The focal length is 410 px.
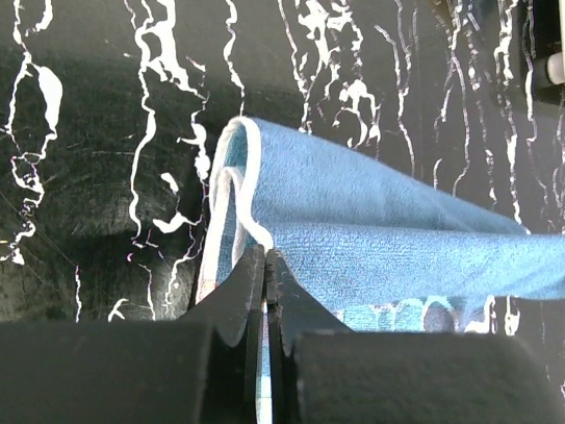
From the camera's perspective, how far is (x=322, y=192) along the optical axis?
205 millimetres

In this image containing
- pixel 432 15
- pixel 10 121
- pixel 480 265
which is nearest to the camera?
pixel 10 121

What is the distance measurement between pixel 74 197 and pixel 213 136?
75 mm

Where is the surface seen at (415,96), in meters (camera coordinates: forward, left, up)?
(0.301, -0.098, 0.086)

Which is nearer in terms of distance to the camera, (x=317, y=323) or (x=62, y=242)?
(x=317, y=323)

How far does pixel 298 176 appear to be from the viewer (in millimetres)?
198

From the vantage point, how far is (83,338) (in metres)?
0.033

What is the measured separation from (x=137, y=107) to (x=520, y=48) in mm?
368

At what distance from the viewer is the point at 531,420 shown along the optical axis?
0.030m

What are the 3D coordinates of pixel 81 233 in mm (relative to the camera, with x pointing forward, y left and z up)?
(177, 89, -10)

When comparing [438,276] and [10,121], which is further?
[438,276]

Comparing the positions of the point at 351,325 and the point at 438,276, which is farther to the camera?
the point at 351,325

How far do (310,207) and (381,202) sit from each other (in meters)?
0.053

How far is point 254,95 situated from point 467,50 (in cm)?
21.5

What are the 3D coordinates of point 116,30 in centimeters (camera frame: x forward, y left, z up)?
(18.7, 7.8, 8.5)

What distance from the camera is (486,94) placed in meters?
0.352

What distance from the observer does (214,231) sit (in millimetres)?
180

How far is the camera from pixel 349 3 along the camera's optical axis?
0.268 meters

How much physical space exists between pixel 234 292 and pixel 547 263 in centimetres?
24.0

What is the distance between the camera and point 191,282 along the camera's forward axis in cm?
20.5

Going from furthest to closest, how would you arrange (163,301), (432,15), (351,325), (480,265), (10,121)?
(432,15), (351,325), (480,265), (163,301), (10,121)

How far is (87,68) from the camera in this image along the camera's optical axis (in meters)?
0.180

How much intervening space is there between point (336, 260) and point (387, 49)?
186 mm
